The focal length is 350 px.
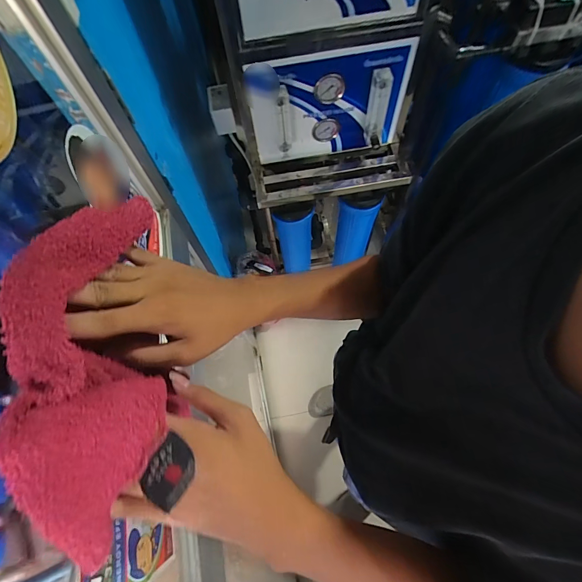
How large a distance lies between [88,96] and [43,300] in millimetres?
266

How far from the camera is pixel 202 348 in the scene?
290mm

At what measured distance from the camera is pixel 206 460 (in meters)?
0.229

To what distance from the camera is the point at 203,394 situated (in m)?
0.266

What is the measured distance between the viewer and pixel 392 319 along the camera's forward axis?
364 millimetres

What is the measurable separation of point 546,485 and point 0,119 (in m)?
0.393

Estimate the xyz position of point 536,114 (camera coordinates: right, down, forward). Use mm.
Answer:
(150, -108, 212)

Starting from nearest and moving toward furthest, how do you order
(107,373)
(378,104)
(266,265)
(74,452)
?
(74,452), (107,373), (378,104), (266,265)

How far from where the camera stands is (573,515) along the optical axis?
18.4 centimetres

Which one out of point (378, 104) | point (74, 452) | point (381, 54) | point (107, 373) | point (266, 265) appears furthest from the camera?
point (266, 265)

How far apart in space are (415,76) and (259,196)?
0.440m

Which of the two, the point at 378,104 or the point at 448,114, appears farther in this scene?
the point at 448,114

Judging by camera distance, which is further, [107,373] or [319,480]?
[319,480]

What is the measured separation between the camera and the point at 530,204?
21.2 centimetres

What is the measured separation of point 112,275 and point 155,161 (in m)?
0.323

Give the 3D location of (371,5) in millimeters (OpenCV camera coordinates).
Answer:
(139, -492, 599)

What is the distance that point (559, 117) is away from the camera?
20.3 cm

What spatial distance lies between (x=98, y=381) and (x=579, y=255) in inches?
11.53

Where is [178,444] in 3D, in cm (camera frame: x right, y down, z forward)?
(-7.0, 9.5, 21.6)

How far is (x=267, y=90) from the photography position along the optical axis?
73.7 centimetres

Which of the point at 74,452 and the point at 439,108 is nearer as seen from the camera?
the point at 74,452

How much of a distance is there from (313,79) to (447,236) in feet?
1.989

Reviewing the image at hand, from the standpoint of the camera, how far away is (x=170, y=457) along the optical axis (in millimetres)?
210
